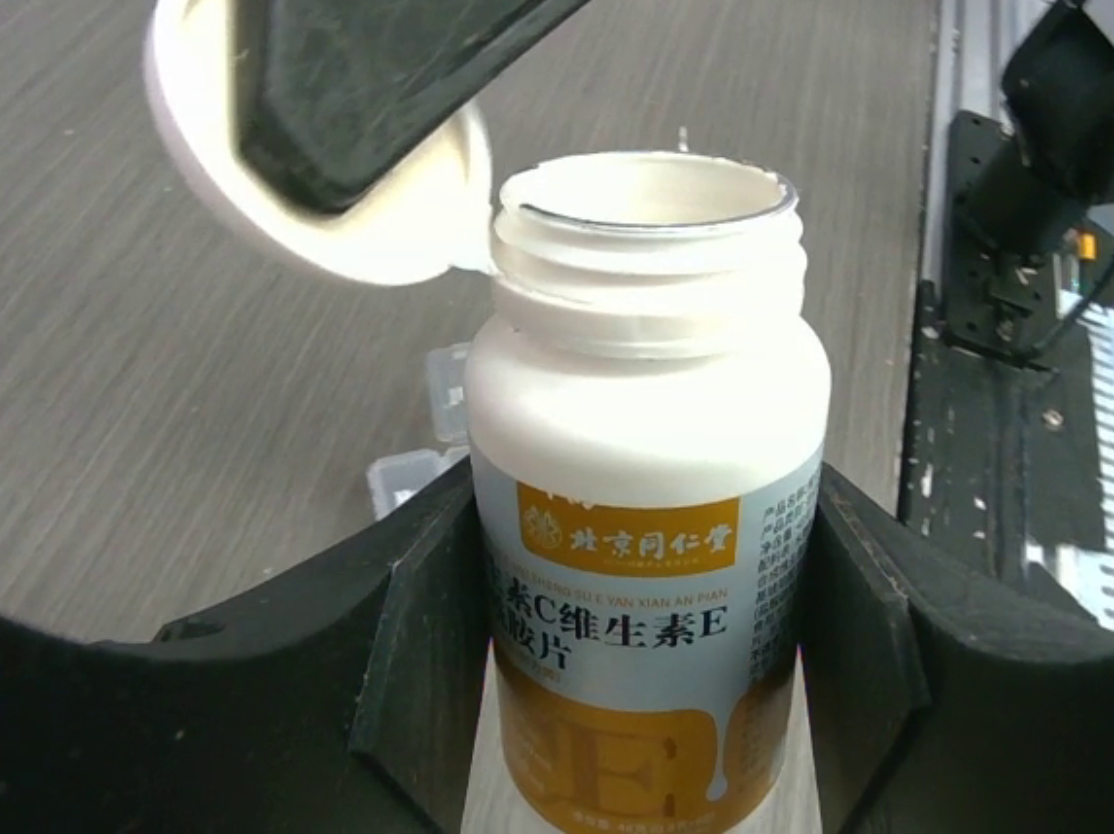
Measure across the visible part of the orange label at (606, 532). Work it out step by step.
Real size ≈ 2.6 cm
Endpoints: (522, 526), (736, 542)
Size in the image = √((736 − 522)² + (542 − 526)²) = 215 px
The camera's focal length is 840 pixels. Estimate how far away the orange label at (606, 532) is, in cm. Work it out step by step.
Distance = focal length × real size / size in the image = 840 × 2.6 / 215 = 10.2 cm
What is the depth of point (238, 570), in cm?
31.9
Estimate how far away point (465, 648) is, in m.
0.119
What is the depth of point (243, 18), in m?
0.086
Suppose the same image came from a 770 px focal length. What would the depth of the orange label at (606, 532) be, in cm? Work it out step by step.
Distance = focal length × real size / size in the image = 770 × 2.6 / 215 = 9.3 cm
